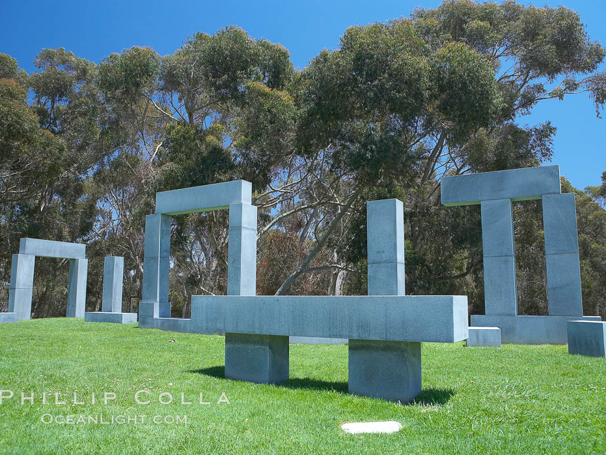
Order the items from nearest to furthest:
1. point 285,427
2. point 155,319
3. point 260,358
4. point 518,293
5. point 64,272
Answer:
point 285,427, point 260,358, point 155,319, point 518,293, point 64,272

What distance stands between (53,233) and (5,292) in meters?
8.56

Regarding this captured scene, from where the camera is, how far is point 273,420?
5648 millimetres

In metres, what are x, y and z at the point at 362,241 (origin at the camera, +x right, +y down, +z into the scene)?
(2.49, 0.58, 20.24)

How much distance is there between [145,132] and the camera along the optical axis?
2859 centimetres

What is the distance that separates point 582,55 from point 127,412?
79.2 feet

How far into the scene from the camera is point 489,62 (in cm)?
1953

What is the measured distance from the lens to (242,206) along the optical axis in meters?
12.5

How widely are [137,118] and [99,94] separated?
2.47 meters

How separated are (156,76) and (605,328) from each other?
2219 centimetres

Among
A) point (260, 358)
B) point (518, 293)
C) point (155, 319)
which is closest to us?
point (260, 358)

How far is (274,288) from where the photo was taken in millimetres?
26817

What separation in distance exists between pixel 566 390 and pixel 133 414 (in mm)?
5654

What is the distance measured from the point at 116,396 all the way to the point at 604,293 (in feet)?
88.7

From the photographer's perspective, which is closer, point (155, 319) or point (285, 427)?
point (285, 427)

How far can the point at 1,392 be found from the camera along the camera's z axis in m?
6.35

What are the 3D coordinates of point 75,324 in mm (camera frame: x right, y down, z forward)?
(-7654, 3282, 16652)

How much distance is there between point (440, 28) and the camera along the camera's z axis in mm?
22692

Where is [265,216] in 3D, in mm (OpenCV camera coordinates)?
(-1799, -522, 23852)

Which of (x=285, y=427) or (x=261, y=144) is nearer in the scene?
(x=285, y=427)

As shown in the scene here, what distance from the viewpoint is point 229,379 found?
26.2 ft

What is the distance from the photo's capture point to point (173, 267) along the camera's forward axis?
32234 mm

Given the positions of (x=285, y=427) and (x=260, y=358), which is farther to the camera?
(x=260, y=358)
